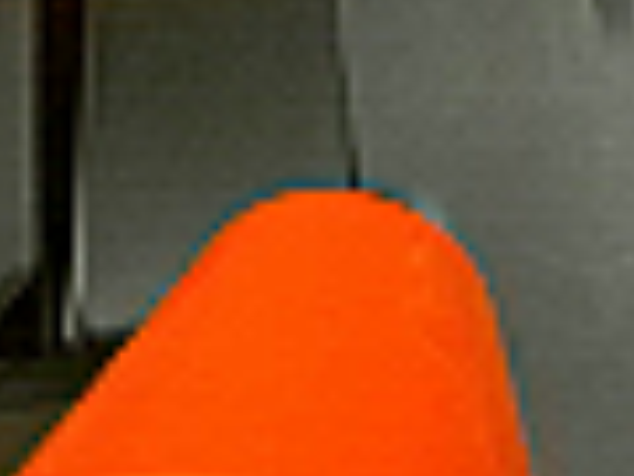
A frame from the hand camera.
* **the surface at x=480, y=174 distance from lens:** 43 cm
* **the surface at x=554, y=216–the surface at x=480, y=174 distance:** 4 cm
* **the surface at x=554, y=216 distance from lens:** 41 cm
